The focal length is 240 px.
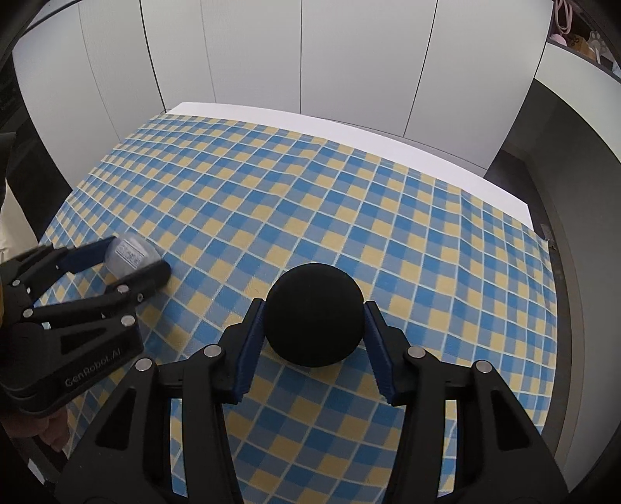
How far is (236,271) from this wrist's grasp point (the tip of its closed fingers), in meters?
0.059

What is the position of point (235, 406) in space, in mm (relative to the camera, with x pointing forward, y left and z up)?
(108, 44, -92)

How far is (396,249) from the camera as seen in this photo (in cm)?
16.7

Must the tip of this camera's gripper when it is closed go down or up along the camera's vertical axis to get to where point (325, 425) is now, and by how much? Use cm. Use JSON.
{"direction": "down", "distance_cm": 6.4}

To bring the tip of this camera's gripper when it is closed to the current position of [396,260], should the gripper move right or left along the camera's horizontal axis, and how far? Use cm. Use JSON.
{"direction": "right", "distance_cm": 5.9}

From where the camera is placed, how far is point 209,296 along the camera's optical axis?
0.144 metres

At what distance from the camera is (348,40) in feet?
2.070

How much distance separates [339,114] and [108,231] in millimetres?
991

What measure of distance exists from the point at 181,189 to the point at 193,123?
0.136m

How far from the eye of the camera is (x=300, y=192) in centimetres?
19.4

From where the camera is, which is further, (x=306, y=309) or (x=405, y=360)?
(x=306, y=309)

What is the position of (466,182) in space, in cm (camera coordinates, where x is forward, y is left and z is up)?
(21.5, -16.9, 6.8)

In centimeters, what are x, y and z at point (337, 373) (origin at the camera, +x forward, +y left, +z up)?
(12.2, -1.5, -7.4)

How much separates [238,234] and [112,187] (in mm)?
190

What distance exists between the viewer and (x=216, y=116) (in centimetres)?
27.0

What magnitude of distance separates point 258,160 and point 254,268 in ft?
0.374

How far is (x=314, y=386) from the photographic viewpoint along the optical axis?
117mm

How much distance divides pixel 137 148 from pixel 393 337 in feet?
1.148

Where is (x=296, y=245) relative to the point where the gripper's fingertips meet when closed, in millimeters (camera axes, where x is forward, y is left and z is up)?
(37, 12, 36)

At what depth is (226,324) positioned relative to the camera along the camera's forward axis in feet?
0.441

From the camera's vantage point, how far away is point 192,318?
0.441 feet

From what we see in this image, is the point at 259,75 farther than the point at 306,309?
Yes

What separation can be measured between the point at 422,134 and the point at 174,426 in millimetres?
1113

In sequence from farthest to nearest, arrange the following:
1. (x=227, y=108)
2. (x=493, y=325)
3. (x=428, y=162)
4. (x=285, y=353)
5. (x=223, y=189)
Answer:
(x=227, y=108), (x=428, y=162), (x=223, y=189), (x=493, y=325), (x=285, y=353)

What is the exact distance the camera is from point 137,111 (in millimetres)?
910

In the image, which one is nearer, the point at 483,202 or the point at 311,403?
the point at 311,403

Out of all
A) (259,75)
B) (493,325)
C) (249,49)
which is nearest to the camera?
(493,325)
